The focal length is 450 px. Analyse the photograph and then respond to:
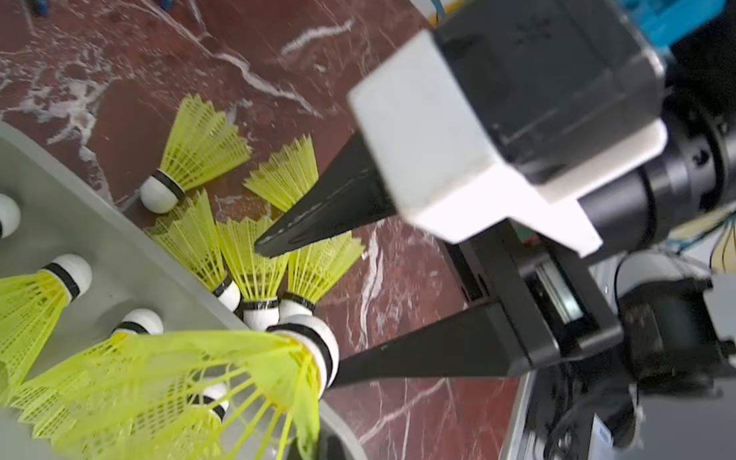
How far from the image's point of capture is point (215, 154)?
12.17 inches

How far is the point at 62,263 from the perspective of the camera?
245 millimetres

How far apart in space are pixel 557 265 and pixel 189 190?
26.3cm

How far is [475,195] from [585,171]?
2.6 cm

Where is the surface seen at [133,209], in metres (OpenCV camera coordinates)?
(-0.170, -0.014, 0.304)

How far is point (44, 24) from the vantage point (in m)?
0.308

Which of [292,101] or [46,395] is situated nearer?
[46,395]

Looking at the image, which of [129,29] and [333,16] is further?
[333,16]

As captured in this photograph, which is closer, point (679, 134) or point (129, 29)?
point (679, 134)

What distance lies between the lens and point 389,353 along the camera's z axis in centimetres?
15.7

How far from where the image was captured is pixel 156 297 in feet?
0.878

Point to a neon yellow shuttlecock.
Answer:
(201,410)

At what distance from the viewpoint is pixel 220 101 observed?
1.242 ft

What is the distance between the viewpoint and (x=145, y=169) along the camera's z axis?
0.318m

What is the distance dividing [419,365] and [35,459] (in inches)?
8.83

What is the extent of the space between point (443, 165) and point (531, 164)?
15 mm

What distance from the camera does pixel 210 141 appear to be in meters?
0.304

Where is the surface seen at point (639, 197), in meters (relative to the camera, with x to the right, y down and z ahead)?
(0.090, -0.011, 0.163)
